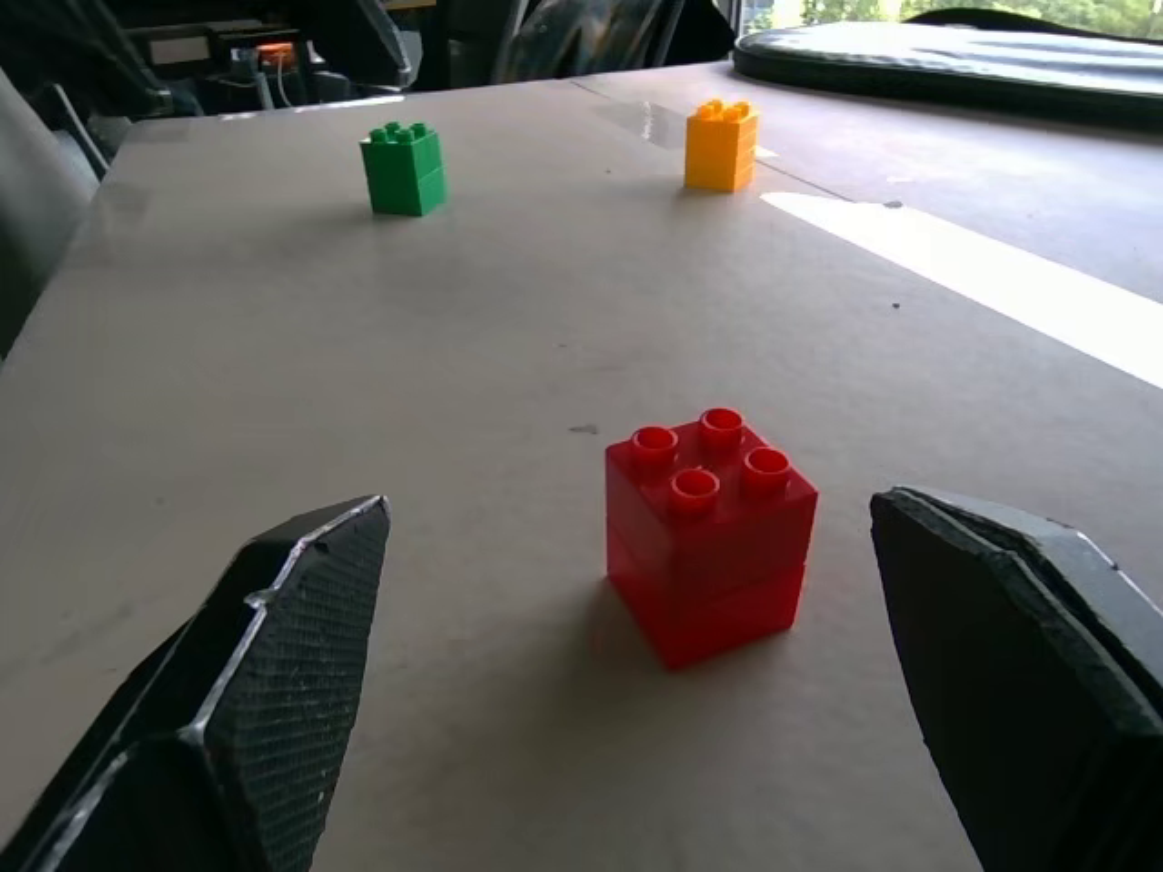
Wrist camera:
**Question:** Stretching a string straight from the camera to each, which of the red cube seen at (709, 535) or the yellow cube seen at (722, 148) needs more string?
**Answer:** the yellow cube

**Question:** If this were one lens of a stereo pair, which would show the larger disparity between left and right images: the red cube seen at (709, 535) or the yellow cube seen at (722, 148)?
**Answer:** the red cube

